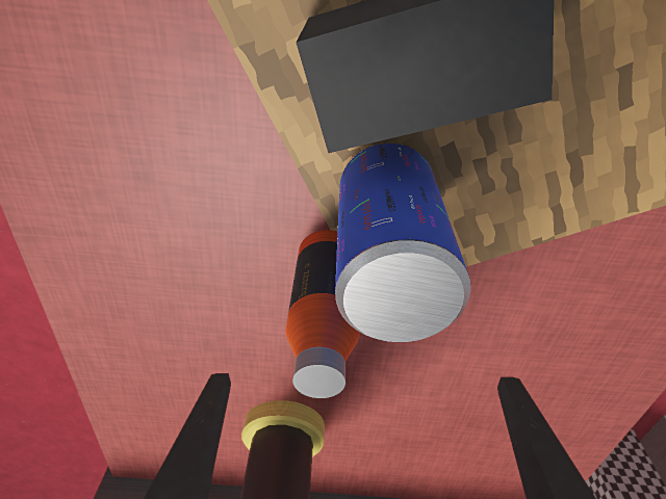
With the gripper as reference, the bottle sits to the left.
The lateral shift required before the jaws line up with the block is 1 in to the right.
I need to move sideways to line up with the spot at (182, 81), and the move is 4 in to the left.
